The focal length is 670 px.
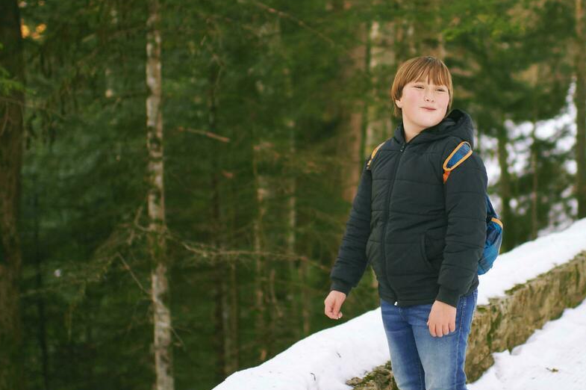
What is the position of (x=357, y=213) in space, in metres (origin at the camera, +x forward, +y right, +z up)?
(2.88, 0.28, -0.08)

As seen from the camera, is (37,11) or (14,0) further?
(37,11)

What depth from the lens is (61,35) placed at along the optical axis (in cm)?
650

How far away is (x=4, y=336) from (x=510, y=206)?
15.9 m

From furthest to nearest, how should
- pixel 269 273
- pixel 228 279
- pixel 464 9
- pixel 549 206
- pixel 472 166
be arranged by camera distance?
pixel 549 206, pixel 228 279, pixel 269 273, pixel 464 9, pixel 472 166

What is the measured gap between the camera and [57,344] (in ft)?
42.9

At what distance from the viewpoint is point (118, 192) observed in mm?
9929

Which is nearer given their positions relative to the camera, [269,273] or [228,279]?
[269,273]

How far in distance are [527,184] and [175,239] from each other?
15.3m

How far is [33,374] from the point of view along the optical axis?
513 inches

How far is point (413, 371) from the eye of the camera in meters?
2.81

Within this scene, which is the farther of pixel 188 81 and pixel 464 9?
pixel 188 81

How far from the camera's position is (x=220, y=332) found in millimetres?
10673

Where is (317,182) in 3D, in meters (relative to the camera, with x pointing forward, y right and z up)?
(10.00, 0.38, 0.19)

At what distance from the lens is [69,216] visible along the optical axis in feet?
39.2

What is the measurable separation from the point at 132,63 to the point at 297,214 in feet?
12.7

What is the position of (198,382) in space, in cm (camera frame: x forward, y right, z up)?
(1273, -170, -342)

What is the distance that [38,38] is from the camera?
1037 cm

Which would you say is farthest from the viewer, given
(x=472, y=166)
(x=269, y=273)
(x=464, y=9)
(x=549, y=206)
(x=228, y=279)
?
(x=549, y=206)

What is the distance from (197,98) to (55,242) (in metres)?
3.71

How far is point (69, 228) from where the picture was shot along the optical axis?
38.4 ft

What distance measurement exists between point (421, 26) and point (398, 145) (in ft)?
19.3

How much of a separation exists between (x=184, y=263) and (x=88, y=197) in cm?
465
